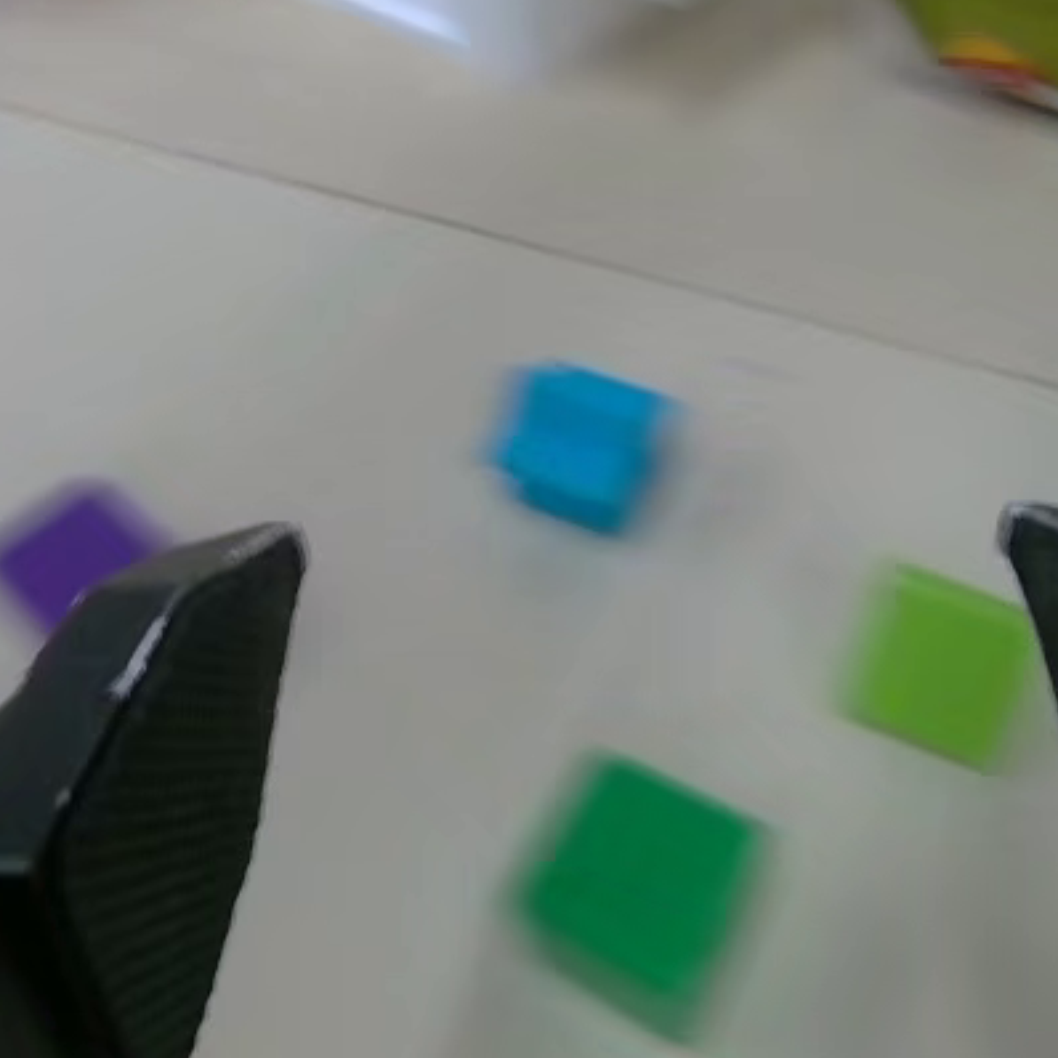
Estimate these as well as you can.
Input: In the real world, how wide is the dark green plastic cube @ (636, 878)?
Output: 3 cm
